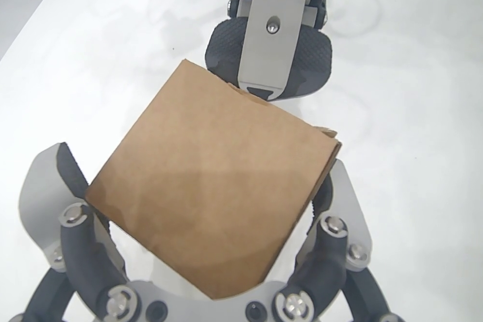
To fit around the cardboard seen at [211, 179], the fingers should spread 7.9cm.
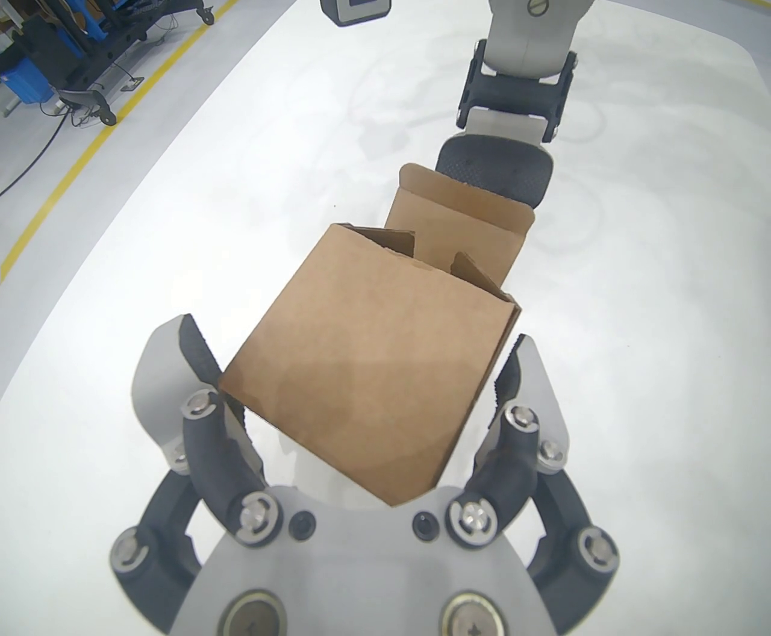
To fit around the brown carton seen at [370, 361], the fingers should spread 7.8cm.
